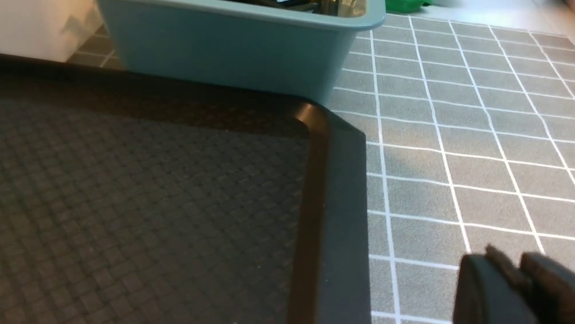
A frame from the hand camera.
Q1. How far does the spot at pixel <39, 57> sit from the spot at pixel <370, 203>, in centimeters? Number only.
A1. 29.1

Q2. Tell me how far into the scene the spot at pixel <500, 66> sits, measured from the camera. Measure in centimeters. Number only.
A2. 51.3

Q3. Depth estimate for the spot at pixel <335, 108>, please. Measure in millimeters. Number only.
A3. 424

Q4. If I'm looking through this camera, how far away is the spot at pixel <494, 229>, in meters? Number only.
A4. 0.325

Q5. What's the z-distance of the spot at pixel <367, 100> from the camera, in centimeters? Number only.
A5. 43.8

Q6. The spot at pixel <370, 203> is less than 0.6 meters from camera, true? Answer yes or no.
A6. Yes.

